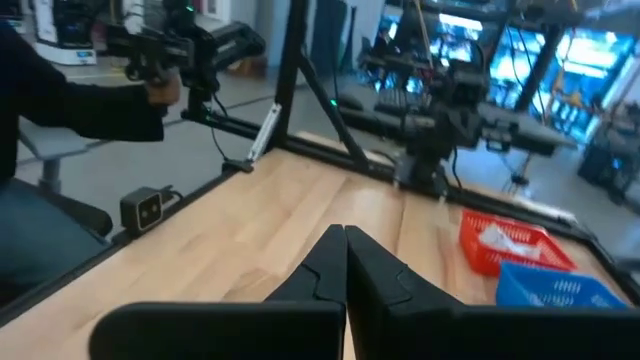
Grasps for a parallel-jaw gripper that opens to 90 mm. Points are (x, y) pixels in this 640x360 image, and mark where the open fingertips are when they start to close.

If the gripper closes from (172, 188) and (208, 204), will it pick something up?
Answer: No

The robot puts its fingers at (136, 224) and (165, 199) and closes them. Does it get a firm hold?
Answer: No

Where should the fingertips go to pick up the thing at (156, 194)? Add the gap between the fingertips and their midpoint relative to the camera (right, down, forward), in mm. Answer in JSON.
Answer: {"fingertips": [[104, 214], [173, 205]], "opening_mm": 84, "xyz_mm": [-240, 36, 440]}

